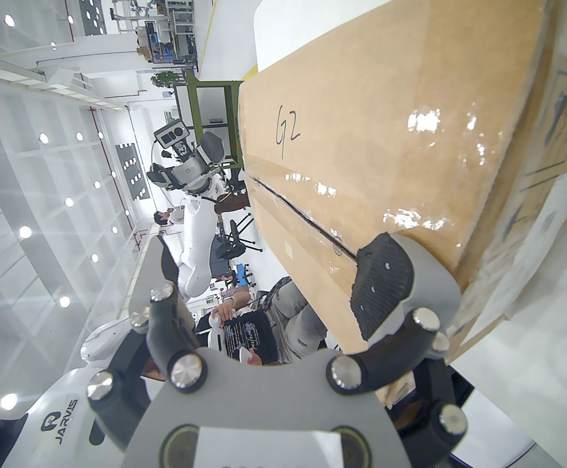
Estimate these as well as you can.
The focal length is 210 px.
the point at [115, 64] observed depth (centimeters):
496.9
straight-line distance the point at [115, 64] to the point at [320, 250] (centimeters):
754.5
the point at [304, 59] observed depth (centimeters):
12.8
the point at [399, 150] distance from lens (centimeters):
8.1
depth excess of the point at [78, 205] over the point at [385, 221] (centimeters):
489.3
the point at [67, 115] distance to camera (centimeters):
501.9
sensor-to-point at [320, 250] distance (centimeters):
16.6
